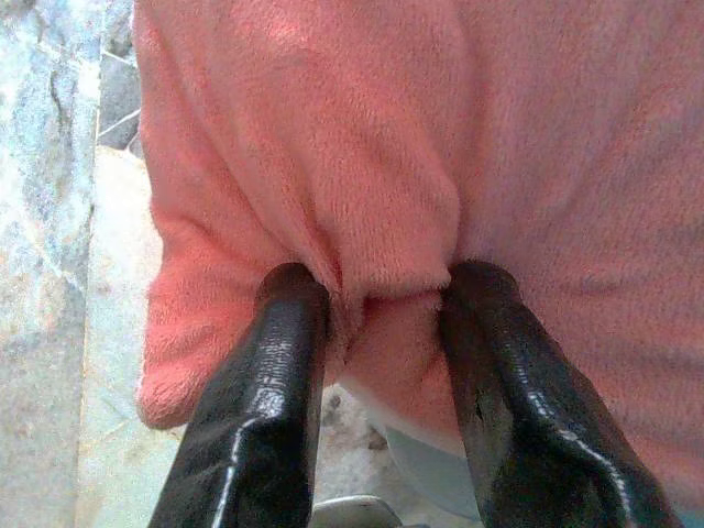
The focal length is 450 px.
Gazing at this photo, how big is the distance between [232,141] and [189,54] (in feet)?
0.071

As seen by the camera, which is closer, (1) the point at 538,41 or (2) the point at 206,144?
(1) the point at 538,41

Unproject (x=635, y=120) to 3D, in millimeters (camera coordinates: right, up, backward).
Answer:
(50, 26, -79)

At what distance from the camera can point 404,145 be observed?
79 millimetres

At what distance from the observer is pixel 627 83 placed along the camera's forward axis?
3.02 inches

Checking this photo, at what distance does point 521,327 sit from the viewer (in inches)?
2.75

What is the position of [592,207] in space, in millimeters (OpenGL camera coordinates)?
(46, 12, -87)

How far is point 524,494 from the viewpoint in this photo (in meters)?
0.062

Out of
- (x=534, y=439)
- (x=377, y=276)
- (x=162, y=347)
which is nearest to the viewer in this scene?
(x=534, y=439)

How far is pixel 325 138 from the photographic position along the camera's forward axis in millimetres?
79

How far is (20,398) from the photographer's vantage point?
0.462 meters

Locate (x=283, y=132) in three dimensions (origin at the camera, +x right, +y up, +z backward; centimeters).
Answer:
(-1.4, 2.5, -8.2)

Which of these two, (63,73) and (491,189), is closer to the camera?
(491,189)

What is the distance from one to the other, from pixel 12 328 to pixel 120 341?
0.127 m

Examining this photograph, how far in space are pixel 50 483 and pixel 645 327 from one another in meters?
0.549

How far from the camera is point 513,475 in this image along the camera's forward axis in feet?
0.203

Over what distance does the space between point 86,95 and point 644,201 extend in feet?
2.008

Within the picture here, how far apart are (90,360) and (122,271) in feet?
0.319

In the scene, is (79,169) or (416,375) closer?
(416,375)

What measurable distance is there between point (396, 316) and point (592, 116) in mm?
51

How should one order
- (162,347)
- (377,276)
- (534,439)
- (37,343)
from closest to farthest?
(534,439) < (377,276) < (162,347) < (37,343)

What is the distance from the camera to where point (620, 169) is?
83mm

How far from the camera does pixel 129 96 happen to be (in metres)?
0.516
